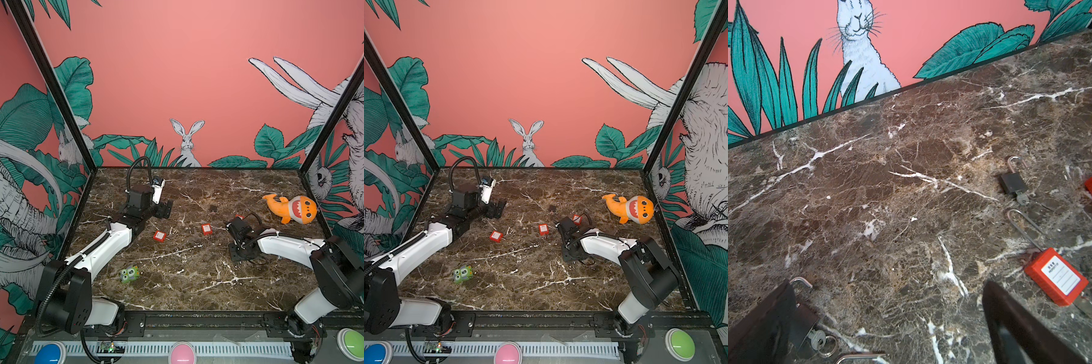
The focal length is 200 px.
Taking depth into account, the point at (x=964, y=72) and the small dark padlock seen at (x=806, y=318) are 51.5 centimeters apart.
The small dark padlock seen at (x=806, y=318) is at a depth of 22.5 centimeters.
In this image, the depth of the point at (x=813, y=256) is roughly 26.8 centimeters.
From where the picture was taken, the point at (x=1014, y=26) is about 51.0 centimeters away.
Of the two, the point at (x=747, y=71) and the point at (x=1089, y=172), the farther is the point at (x=1089, y=172).
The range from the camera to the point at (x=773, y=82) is 33.9 centimeters.
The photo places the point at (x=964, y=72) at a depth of 47.8 centimeters.
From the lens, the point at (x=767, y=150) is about 34.8 centimeters away.
